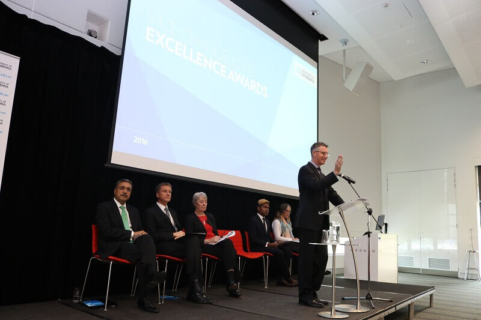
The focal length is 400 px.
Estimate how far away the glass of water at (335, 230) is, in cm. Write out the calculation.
Opposite edges: (334, 221), (334, 242)
Real span ≈ 15.2 cm
Apparent span = 242 - 221 = 21 px
Depth = focal length · real span / apparent span = 400 · 15.2 / 21 = 289.5 cm
